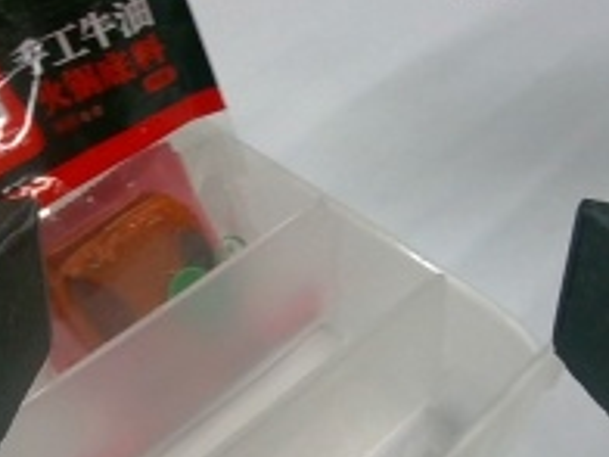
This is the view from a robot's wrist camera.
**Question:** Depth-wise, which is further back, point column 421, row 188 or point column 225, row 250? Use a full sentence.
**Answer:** Of the two, point column 421, row 188 and point column 225, row 250, the farther is point column 421, row 188.

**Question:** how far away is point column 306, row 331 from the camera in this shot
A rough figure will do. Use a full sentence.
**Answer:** The range from the camera to point column 306, row 331 is 10 inches.

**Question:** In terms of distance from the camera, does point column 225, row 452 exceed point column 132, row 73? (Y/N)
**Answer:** N

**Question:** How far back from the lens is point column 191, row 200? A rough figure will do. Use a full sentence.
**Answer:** From the lens, point column 191, row 200 is about 9 inches away.

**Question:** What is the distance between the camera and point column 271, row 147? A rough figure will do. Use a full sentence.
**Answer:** Seen from the camera, point column 271, row 147 lies at a depth of 14 inches.

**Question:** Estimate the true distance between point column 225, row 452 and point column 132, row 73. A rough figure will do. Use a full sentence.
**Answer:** Going straight from point column 225, row 452 to point column 132, row 73 covers 5 inches.

